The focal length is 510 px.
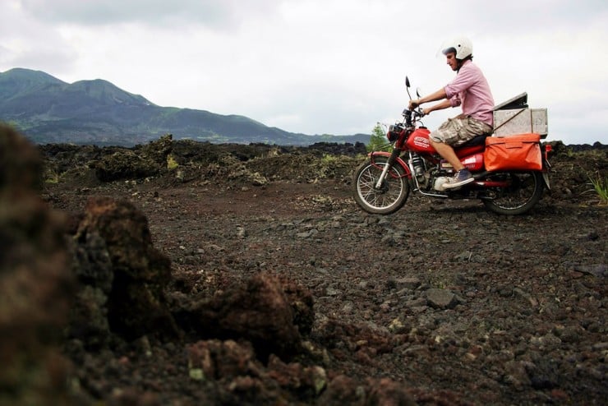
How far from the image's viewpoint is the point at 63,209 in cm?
861

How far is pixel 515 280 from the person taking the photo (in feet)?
13.5

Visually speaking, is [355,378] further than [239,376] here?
Yes

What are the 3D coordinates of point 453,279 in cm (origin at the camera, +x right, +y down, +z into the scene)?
(123, 63, 419)

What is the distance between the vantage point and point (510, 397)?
249cm

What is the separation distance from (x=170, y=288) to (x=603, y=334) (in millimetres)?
2693

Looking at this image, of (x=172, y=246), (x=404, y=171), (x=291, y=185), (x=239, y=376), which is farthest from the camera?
(x=291, y=185)

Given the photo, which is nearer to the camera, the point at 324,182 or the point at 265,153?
the point at 324,182

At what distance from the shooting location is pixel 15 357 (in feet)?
2.58

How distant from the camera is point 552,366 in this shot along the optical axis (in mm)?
2762

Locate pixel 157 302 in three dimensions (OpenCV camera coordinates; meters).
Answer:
(-0.59, 0.40, 2.04)

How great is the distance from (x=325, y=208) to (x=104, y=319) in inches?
272

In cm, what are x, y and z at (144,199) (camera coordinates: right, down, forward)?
(-302, -7, 960)

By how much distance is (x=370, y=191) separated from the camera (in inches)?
289

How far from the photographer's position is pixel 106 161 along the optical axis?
12047 mm

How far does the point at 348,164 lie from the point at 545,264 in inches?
344

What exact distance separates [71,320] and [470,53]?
6.14 metres

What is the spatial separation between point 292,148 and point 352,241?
16.9 metres

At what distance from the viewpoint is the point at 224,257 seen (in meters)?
4.98

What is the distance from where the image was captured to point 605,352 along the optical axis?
293cm

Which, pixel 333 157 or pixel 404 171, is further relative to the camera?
pixel 333 157

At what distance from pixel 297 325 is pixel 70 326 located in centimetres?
127

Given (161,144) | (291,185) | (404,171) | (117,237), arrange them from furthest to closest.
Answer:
(161,144) > (291,185) > (404,171) > (117,237)
